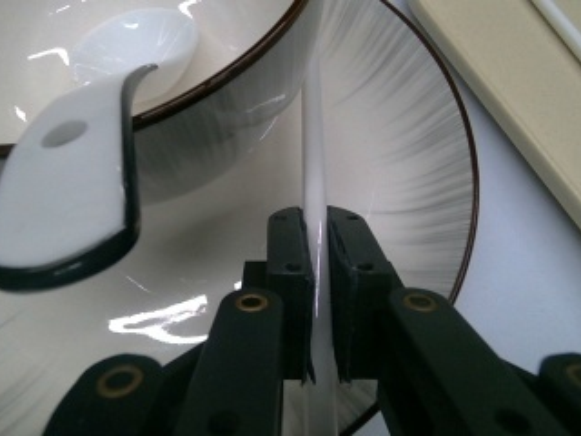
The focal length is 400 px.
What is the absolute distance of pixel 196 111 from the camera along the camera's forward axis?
0.07 metres

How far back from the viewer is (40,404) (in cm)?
10.4

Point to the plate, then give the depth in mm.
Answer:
[414,164], 125 mm

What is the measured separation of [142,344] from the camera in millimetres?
114

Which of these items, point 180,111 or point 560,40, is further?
point 560,40

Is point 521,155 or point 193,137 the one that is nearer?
point 193,137

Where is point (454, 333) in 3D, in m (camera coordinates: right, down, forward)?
(0.026, 0.018, 0.063)

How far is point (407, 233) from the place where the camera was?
0.12 m

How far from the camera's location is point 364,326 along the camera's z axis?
76 mm

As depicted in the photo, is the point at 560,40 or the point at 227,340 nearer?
the point at 227,340

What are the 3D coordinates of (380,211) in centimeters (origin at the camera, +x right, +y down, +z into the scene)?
(2.8, -0.2, 12.7)

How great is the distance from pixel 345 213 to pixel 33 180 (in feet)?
0.23

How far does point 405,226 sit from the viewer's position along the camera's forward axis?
0.393ft

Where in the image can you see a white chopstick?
(315, 155)

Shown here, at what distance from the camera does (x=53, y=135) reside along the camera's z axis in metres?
0.05

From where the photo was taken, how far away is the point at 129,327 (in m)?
0.12

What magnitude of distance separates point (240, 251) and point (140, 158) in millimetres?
60

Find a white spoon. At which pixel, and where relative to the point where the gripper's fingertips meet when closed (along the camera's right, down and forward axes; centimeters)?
(64, 186), offset (-3.1, -1.1, -6.9)

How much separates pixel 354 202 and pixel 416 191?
19 mm

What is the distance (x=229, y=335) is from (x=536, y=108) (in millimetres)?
146
